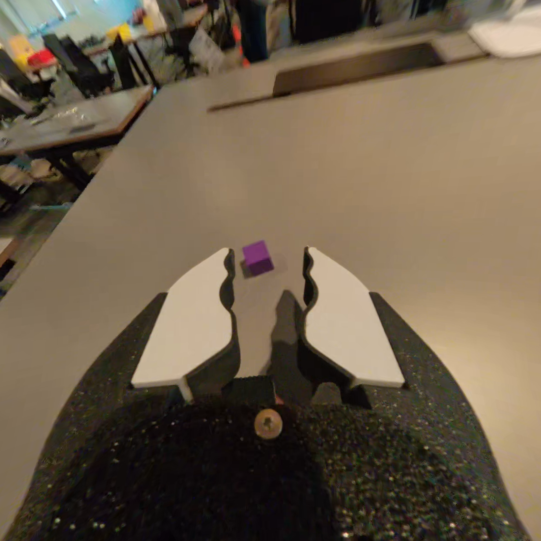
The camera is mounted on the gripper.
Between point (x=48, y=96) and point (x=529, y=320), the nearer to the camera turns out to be point (x=529, y=320).
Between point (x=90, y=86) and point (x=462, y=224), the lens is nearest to point (x=462, y=224).
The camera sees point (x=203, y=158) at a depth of 32.1 centimeters.
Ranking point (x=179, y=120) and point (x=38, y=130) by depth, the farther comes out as point (x=38, y=130).
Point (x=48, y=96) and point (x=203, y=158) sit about 551.2 centimeters from each other.
